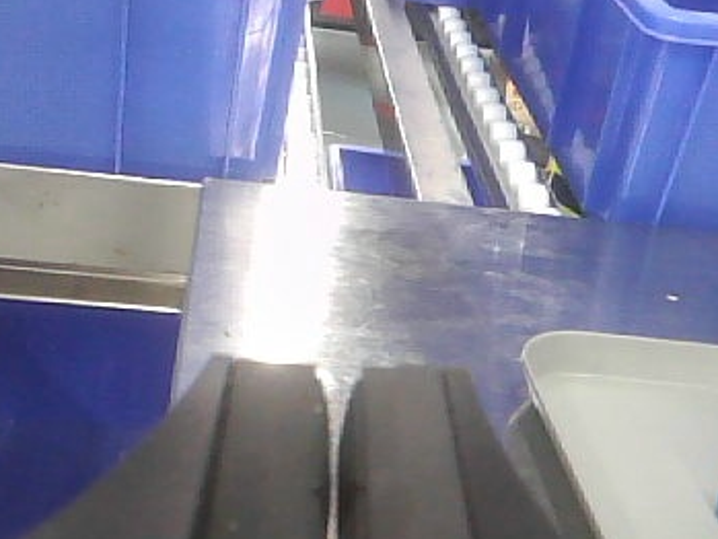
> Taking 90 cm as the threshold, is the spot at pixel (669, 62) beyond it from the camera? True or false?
False
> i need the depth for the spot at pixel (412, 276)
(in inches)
Maybe 21.0 in.
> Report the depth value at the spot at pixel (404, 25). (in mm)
916 mm or so.
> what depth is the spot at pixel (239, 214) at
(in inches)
Somewhere near 22.3 in.
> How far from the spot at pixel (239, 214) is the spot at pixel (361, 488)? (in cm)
Around 47.5 cm, point to point.
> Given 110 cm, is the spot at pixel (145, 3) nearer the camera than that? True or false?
True
